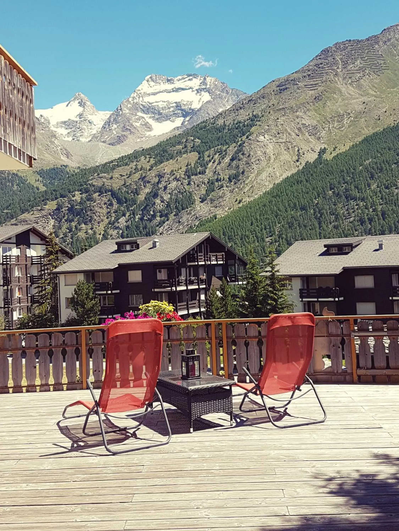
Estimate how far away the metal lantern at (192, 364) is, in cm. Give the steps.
Edges: (190, 348), (190, 379)
Actual span ~ 35.7 cm
Span in pixels = 379 - 348 = 31 px
Focal length ~ 540 px
Distance = focal length * actual span / span in pixels = 540 * 35.7 / 31 = 621.9 cm
